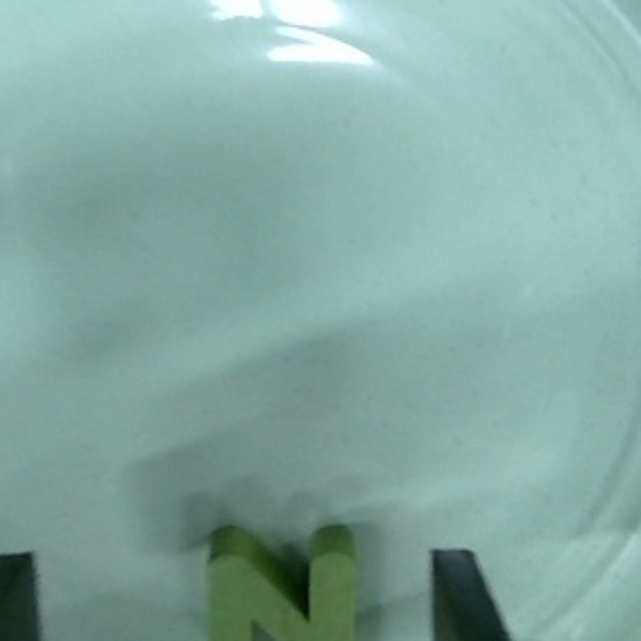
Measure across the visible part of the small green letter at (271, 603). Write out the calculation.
True span ~ 2.9 cm
Opposite edges: (209, 603), (354, 603)
Span in the image = 354 - 209 = 145 px
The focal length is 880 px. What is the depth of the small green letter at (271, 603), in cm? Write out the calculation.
Depth = focal length * true span / span in the image = 880 * 2.9 / 145 = 17.6 cm
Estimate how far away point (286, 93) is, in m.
0.155
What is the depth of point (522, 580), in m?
0.177
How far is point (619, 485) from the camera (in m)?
0.170
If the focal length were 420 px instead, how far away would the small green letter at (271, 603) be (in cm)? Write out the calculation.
Depth = focal length * true span / span in the image = 420 * 2.9 / 145 = 8.4 cm
